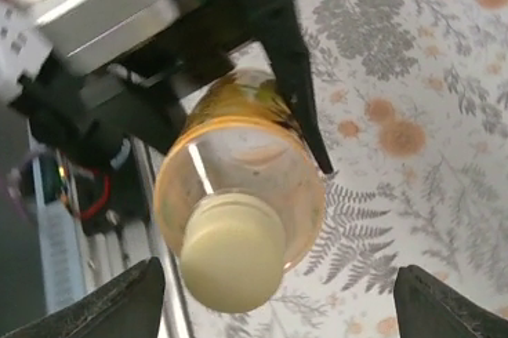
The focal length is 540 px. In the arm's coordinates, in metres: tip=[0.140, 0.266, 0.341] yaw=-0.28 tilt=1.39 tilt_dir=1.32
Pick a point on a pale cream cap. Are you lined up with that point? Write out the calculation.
Pale cream cap: pixel (233, 264)
Going straight down, the gripper lands at: (280, 280)
Gap right in the picture ≈ -0.013 m
Gap up in the picture ≈ 0.004 m
Picture right, in the arm's axes = (cos(yaw), sin(yaw)) = (cos(-0.28), sin(-0.28)) = (0.961, -0.276)
Picture up, in the arm's axes = (-sin(yaw), cos(yaw)) = (0.276, 0.961)
Move = gap right * picture right + gap up * picture up = -0.013 * (0.961, -0.276) + 0.004 * (0.276, 0.961) = (-0.011, 0.007) m
Target = tip + move = (0.140, 0.266) + (-0.011, 0.007) = (0.129, 0.273) m
Distance to move = sqrt((-0.011)^2 + 0.007^2) = 0.013 m
Lined up (within 0.02 m)? 0.013 < 0.02, so yes
